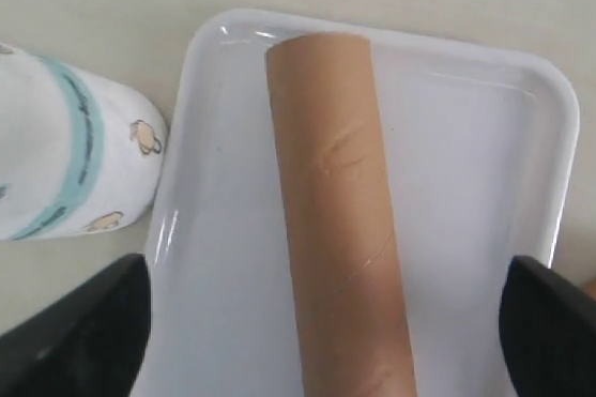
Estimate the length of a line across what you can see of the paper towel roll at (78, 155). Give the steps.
Real size ≈ 7.7 cm
Edges: (78, 70), (78, 233)
Size in the image = 233 - 70 = 163 px
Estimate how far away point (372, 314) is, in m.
0.212
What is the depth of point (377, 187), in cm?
22.1
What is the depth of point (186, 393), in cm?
27.9
